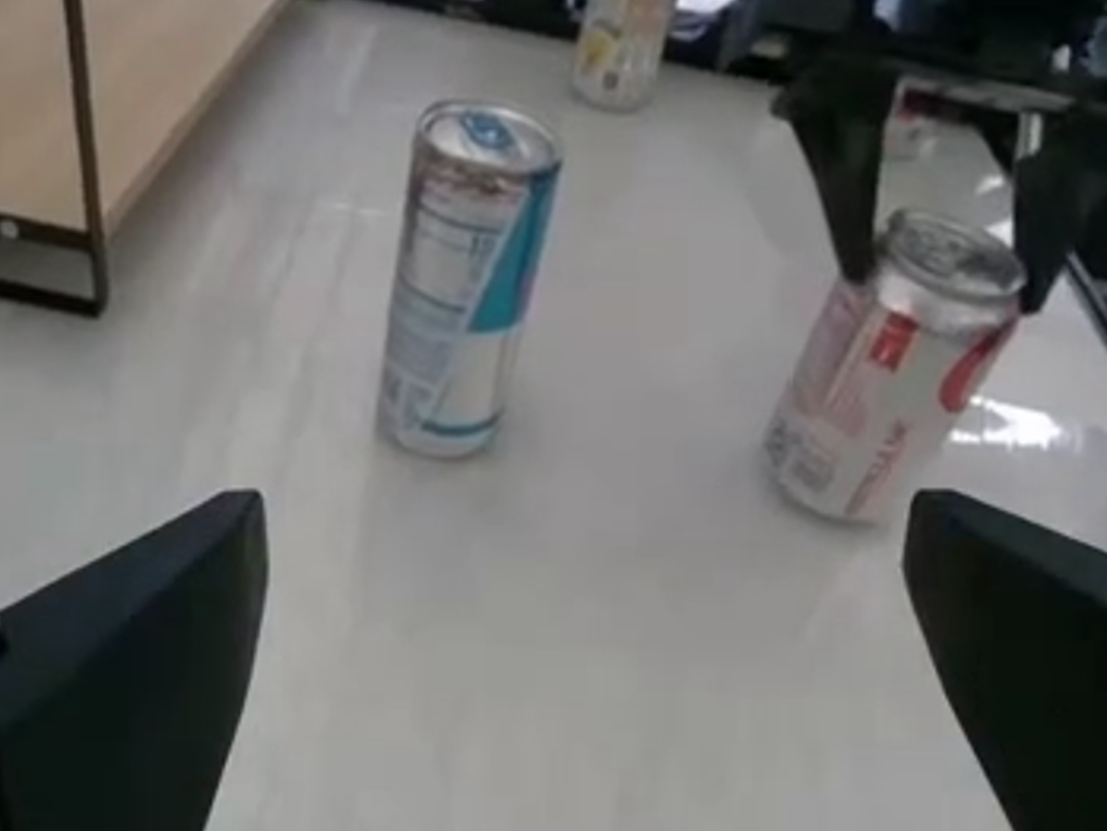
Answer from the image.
Operator: Can you estimate how wide the round metal can located at x=911, y=331 actually is? Tell me briefly.
Robot: 0.067 meters
